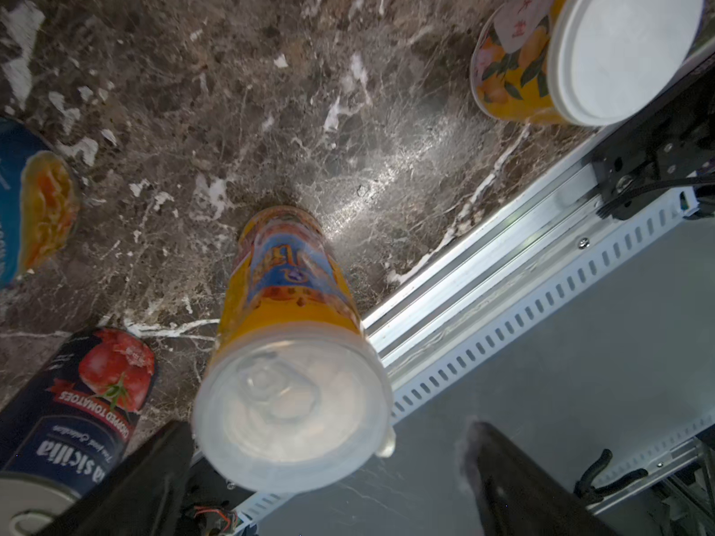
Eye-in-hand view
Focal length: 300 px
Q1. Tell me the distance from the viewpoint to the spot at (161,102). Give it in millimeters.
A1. 165 millimeters.

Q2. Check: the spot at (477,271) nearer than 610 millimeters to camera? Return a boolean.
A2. True

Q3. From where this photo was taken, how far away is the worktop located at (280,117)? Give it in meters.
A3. 0.185 meters.

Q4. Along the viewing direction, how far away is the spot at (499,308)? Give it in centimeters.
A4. 29.7 centimeters.

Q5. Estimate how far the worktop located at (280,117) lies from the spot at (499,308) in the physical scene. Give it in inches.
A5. 9.7 inches.

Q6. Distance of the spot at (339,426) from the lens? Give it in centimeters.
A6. 10.4 centimeters.

